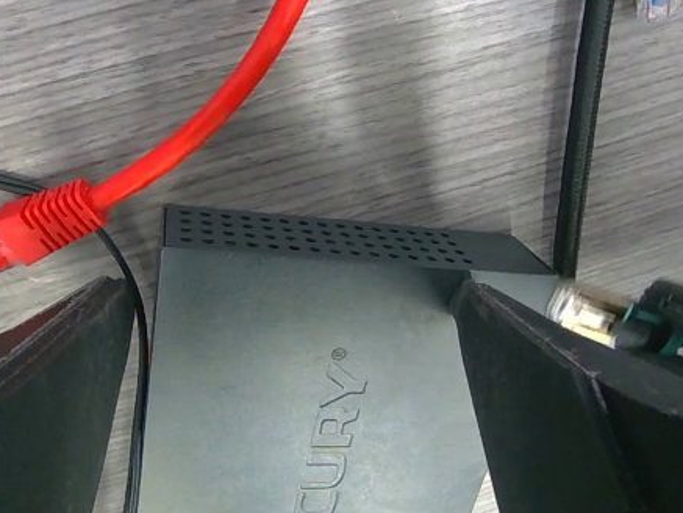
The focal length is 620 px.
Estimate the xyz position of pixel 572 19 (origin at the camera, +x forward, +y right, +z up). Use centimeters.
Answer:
(15.4, 5.8, 6.0)

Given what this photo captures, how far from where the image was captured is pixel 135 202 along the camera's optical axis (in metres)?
0.149

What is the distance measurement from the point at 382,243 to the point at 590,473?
81 mm

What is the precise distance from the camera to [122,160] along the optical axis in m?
0.143

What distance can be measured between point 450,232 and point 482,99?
0.037m

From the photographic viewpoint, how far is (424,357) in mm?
160

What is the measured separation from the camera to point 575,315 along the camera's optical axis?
0.164 metres

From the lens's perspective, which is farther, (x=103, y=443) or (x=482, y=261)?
(x=482, y=261)

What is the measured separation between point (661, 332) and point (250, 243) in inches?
4.40

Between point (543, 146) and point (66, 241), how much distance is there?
4.94 inches

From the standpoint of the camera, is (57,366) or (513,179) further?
(513,179)

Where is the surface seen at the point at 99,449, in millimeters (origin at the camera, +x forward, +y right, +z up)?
(124, -49, -39)

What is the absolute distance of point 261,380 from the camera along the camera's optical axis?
0.151 m

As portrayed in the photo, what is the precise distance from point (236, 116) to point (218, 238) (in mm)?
30

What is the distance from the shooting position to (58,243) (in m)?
0.138

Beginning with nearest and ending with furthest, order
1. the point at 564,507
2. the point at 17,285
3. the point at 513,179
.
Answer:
the point at 564,507 < the point at 17,285 < the point at 513,179

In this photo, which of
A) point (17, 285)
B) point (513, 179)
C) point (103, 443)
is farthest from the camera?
point (513, 179)

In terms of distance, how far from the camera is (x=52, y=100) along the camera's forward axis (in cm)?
13.3

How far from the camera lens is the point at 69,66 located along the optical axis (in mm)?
131

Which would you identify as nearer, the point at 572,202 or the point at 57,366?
the point at 57,366

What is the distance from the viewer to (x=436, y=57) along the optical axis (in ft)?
0.493

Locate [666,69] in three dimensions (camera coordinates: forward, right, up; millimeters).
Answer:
(167, 88, 51)
